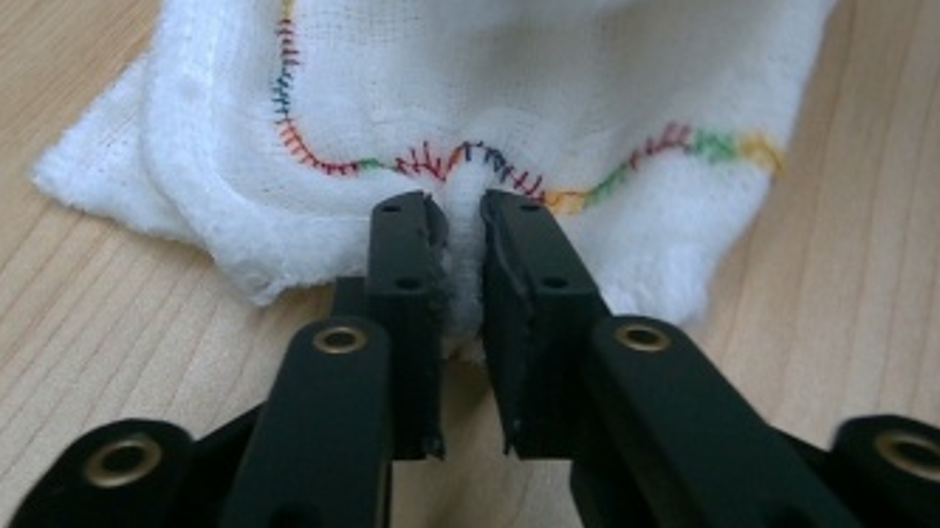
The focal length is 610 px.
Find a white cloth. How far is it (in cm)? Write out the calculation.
Pixel: (551, 52)
Opposite edges: (69, 129), (791, 129)
Size in the image = 791 − 69 = 722 px
True size ≈ 12.9 cm
Distance = focal length × true size ÷ size in the image = 610 × 12.9 ÷ 722 = 10.9 cm
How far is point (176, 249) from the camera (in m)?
0.115
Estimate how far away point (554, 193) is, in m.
0.102
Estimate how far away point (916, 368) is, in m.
0.107
